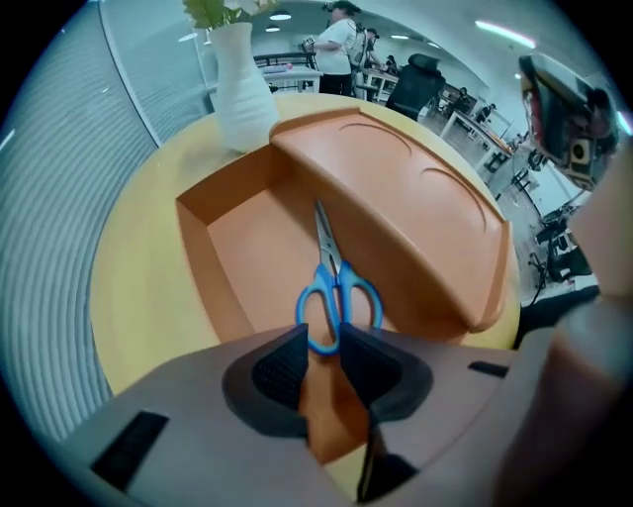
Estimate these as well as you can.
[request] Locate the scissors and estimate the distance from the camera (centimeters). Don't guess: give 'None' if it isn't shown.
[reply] (336, 287), 13 centimeters
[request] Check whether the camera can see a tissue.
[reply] No.
